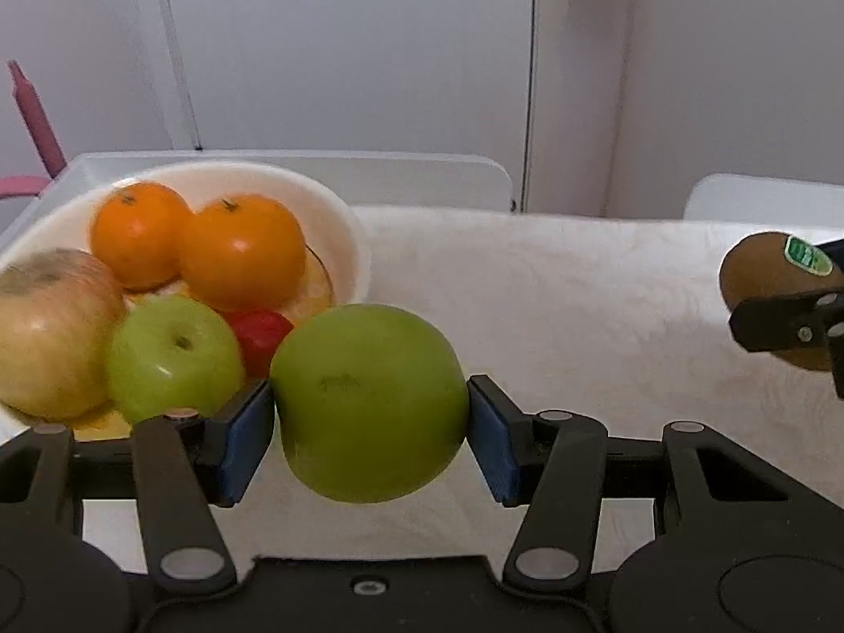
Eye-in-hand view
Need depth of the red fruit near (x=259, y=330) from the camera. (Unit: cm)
Looking through the camera, the red fruit near (x=259, y=330) is about 24.2 cm away.
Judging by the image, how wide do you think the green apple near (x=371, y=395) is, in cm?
For the green apple near (x=371, y=395), the width is 4.4 cm.
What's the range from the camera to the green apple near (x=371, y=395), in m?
The green apple near (x=371, y=395) lies at roughly 0.128 m from the camera.
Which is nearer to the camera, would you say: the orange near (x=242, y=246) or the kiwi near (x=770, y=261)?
Of the two, the orange near (x=242, y=246) and the kiwi near (x=770, y=261), the one nearest the camera is the kiwi.
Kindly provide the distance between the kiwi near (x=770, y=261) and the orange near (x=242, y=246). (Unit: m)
Going straight from the kiwi near (x=770, y=261) to the orange near (x=242, y=246) covers 0.211 m.
